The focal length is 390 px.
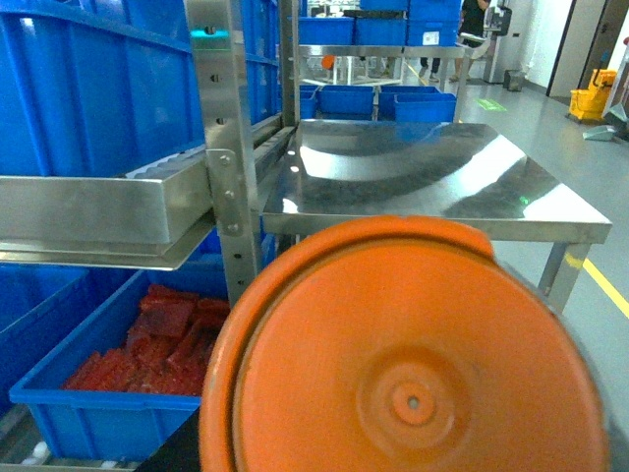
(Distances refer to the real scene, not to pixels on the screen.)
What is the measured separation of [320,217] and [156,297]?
0.624 metres

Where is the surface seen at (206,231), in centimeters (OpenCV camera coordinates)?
(-15.2, -1.8, 52.7)

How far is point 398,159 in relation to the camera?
865 millimetres

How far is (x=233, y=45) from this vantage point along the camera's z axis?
0.443 metres

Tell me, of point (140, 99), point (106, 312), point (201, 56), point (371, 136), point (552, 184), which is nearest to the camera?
point (201, 56)

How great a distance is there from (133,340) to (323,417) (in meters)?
0.937

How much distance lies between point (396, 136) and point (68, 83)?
0.800 meters

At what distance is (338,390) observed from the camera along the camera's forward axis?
0.099 metres

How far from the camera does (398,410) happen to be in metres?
0.098

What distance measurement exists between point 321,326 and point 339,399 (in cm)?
1.8

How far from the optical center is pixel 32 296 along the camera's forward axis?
110.0 centimetres

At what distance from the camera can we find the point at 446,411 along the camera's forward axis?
0.097 meters

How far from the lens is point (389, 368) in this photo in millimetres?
102

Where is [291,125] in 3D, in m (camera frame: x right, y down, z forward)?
(-0.083, -0.339, 1.113)

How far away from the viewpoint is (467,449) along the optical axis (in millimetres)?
94

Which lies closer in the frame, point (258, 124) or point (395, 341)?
point (395, 341)

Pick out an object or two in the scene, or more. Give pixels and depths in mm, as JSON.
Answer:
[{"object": "orange cap", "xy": [413, 364], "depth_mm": 103}]

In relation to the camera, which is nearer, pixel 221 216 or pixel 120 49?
pixel 120 49
